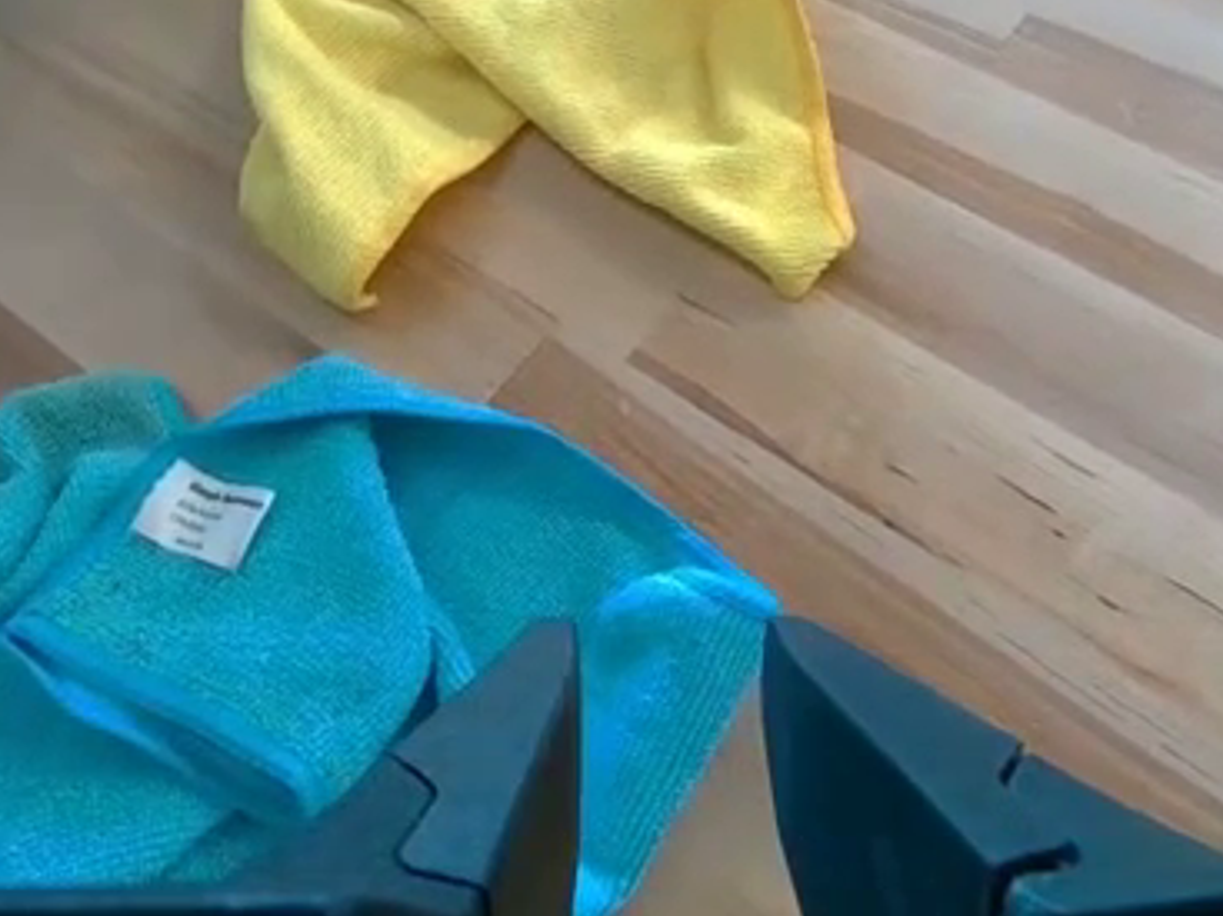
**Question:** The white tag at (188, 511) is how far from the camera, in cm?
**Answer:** ~25.3 centimeters

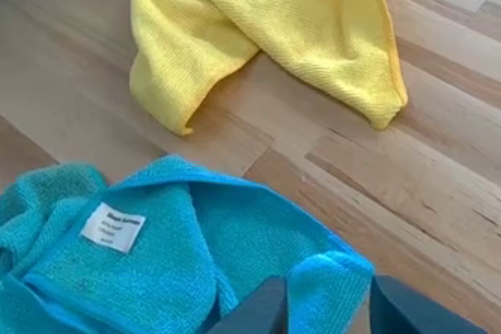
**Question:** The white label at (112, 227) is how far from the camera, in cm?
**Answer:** ~25.2 centimeters

